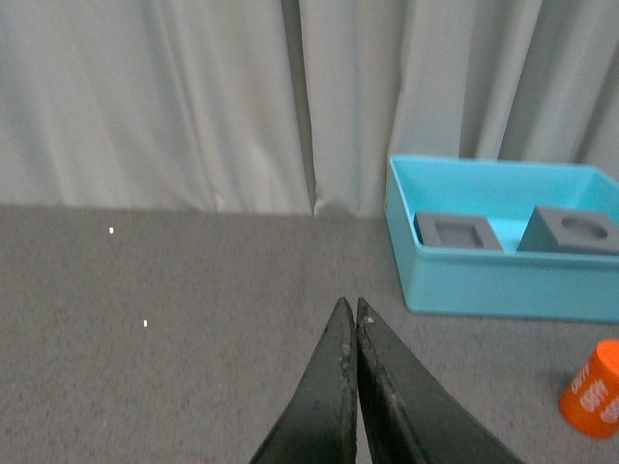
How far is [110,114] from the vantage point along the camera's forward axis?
1.832 feet

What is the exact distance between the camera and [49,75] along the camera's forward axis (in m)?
0.539

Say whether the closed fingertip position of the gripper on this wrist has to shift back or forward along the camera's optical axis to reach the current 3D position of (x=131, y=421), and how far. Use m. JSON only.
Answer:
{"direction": "forward", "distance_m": 0.244}

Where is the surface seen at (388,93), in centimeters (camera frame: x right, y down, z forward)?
(11.4, -20.8, 55.2)

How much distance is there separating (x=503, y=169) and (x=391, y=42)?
0.864 feet

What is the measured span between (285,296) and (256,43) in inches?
13.12

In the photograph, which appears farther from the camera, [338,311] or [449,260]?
[449,260]

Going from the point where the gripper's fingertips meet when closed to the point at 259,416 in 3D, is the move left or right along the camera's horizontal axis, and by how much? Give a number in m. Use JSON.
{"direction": "left", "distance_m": 0.055}

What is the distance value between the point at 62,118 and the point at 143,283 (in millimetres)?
294

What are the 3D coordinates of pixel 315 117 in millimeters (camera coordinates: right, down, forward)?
(10, -168, 537)

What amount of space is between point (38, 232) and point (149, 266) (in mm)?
209

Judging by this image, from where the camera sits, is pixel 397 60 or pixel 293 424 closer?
pixel 293 424

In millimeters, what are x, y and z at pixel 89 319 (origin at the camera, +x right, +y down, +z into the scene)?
(-255, 95, 445)

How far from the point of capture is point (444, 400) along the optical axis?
2.57 inches

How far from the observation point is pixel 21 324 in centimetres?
43.6

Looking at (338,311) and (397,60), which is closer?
(338,311)

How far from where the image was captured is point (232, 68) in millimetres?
533

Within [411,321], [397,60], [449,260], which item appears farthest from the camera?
[397,60]

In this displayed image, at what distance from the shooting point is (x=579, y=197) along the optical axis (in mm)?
617

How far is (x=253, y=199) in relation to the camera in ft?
2.108

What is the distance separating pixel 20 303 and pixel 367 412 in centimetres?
52.5

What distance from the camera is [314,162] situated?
0.579 meters

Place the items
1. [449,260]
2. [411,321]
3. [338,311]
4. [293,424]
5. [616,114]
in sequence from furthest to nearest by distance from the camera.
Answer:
[616,114] → [411,321] → [449,260] → [338,311] → [293,424]

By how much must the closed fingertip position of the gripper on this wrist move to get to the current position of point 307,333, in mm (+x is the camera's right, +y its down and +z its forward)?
(-12, 90, 337)

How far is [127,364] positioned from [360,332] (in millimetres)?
386

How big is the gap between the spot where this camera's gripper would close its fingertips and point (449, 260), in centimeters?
33.6

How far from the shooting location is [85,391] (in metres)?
0.370
